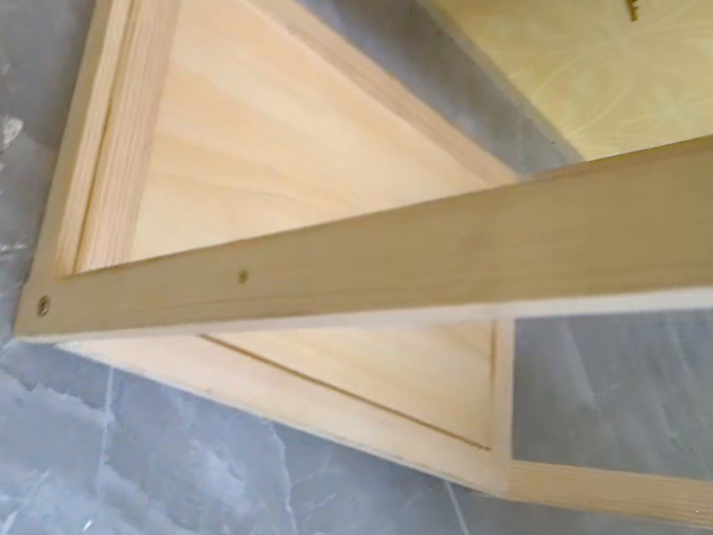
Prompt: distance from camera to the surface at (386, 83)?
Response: 16 in

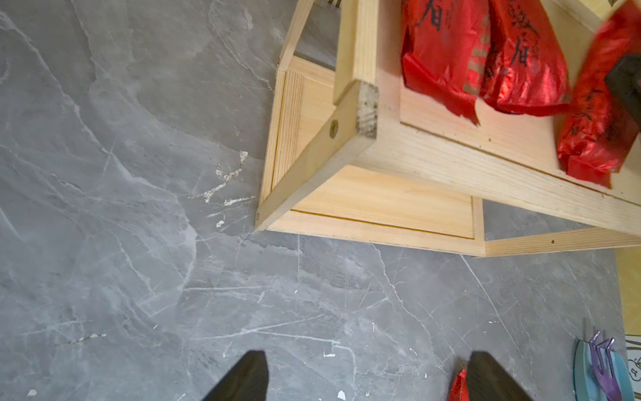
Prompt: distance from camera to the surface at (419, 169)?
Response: 5 in

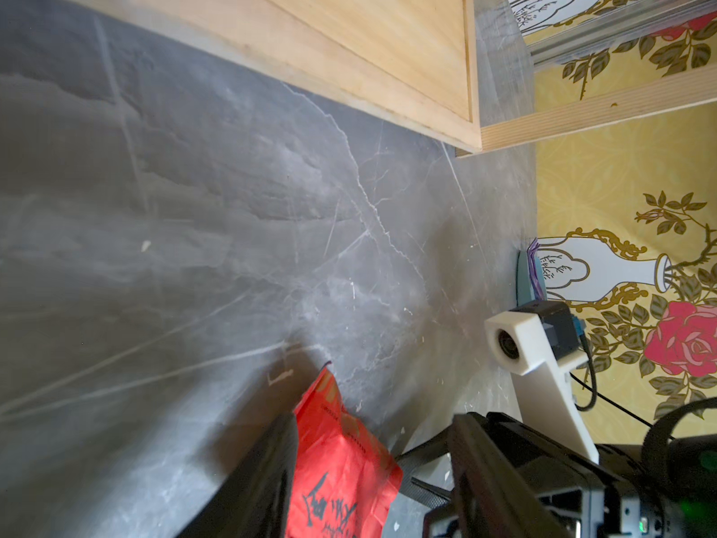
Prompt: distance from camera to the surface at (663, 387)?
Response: 21 in

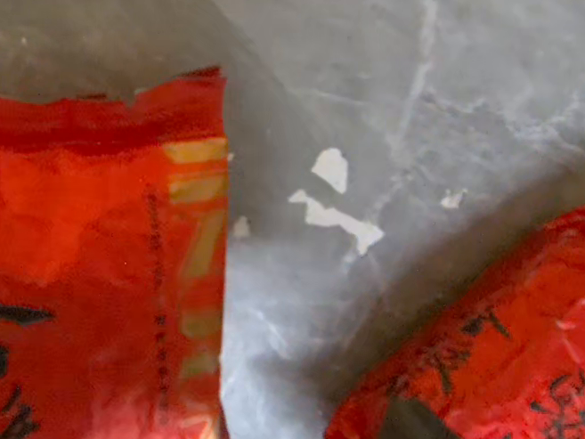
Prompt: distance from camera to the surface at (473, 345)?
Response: 5 in

